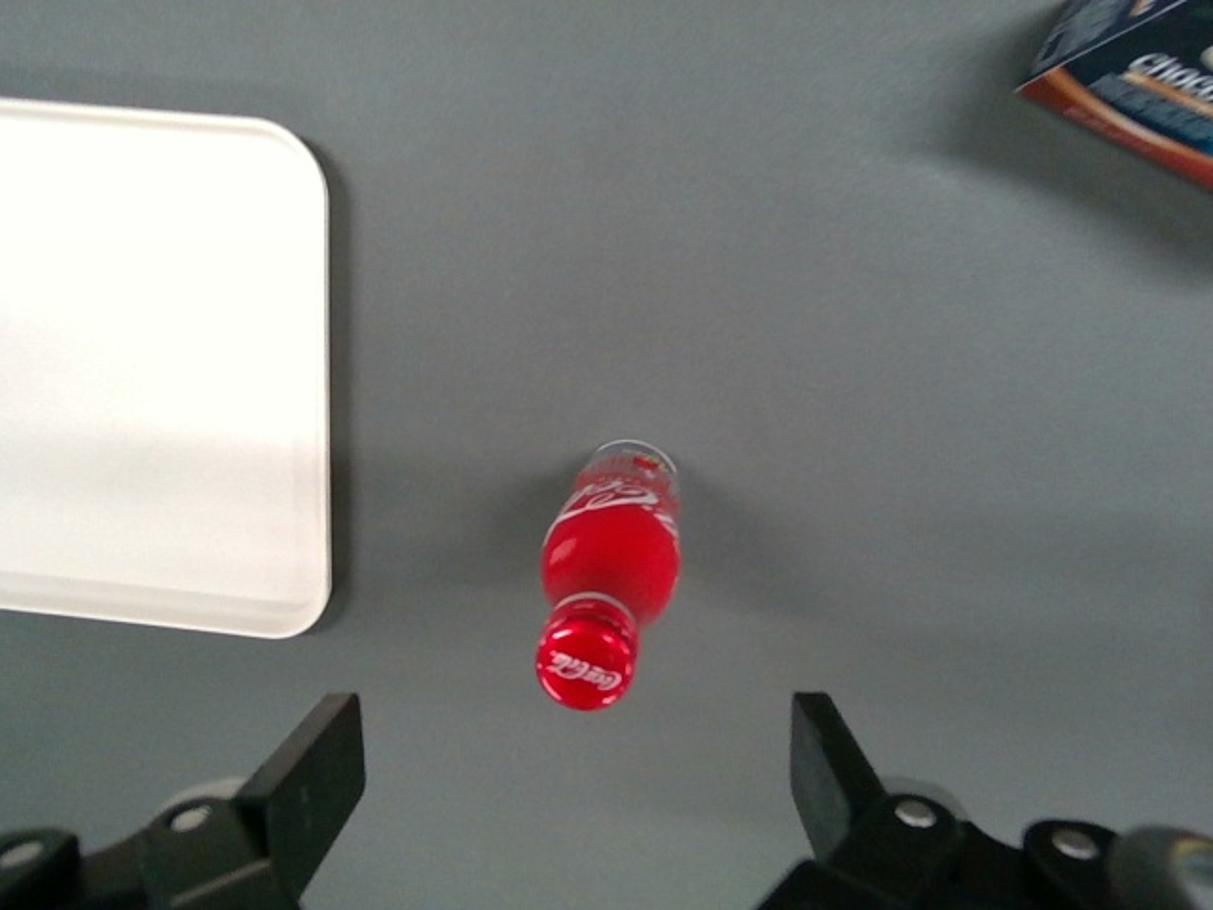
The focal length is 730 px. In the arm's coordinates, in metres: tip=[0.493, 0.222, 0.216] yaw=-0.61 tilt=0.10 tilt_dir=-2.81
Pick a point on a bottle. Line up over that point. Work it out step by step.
Bottle: pixel (609, 564)
Where the gripper would land: (594, 596)
Gap right in the image ≈ 0.002 m
Gap up in the image ≈ -0.001 m
Image right, in the arm's axes = (cos(yaw), sin(yaw)) = (cos(-0.61), sin(-0.61)) = (0.820, -0.573)
Image up, in the arm's axes = (-sin(yaw), cos(yaw)) = (0.573, 0.820)
Move = gap right × image right + gap up × image up = 0.002 × (0.820, -0.573) + (-0.001) × (0.573, 0.820) = (0.001, -0.002) m
New position = tip + move = (0.493, 0.222) + (0.001, -0.002) = (0.494, 0.220) m
Distance to move = √(0.001² + (-0.002)²) = 0.002 m
Lined up to begin with (within 0.02 m)? 0.002 < 0.02, so yes
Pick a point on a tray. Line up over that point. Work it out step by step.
Tray: pixel (165, 236)
Where the gripper would land: (594, 596)
Gap right in the image ≈ -0.230 m
Gap up in the image ≈ 0.123 m
Image right, in the arm's axes = (cos(yaw), sin(yaw)) = (cos(-0.61), sin(-0.61)) = (0.820, -0.573)
Image up, in the arm's axes = (-sin(yaw), cos(yaw)) = (0.573, 0.820)
Move = gap right × image right + gap up × image up = -0.230 × (0.820, -0.573) + 0.123 × (0.573, 0.820) = (-0.118, 0.233) m
New position = tip + move = (0.493, 0.222) + (-0.118, 0.233) = (0.375, 0.455) m
Distance to move = √((-0.118)² + 0.233²) = 0.261 m
Lined up to begin with (within 0.02 m)? 0.261 ≥ 0.02, so no
